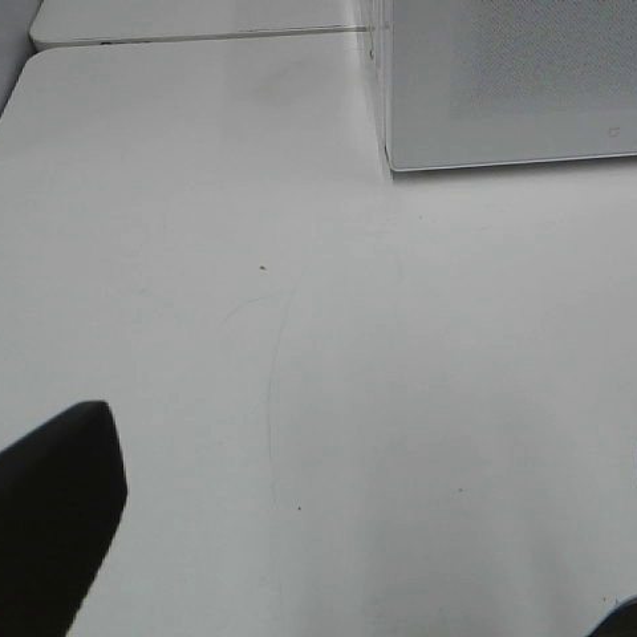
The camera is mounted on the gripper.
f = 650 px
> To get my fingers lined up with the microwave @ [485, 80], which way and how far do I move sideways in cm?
8.0 cm to the right
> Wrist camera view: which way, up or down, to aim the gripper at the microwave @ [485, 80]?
up
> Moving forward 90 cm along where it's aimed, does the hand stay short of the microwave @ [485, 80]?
no
